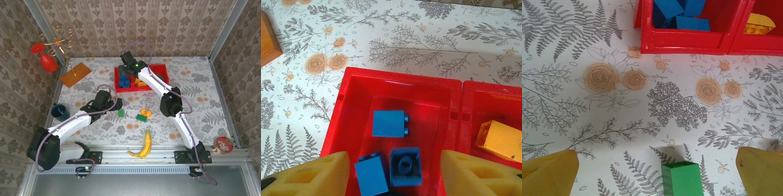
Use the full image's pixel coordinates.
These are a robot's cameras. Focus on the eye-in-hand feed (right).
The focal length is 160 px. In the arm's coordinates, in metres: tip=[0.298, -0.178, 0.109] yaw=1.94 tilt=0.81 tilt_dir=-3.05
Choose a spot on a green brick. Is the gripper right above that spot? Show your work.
Green brick: pixel (682, 179)
Where the gripper would land: (633, 153)
Offset right in the image ≈ 0.043 m
Offset up in the image ≈ -0.024 m
Image right, in the arm's axes = (cos(yaw), sin(yaw)) = (cos(1.94), sin(1.94)) = (-0.361, 0.933)
Image up, in the arm's axes = (-sin(yaw), cos(yaw)) = (-0.933, -0.361)
Move = offset right * image right + offset up * image up = 0.043 * (-0.361, 0.933) + (-0.024) * (-0.933, -0.361) = (0.007, 0.049) m
New position = tip + move = (0.298, -0.178) + (0.007, 0.049) = (0.305, -0.129) m
Length of the move = sqrt(0.007^2 + 0.049^2) = 0.049 m
Lined up (within 0.02 m)? 0.049 >= 0.02, so no
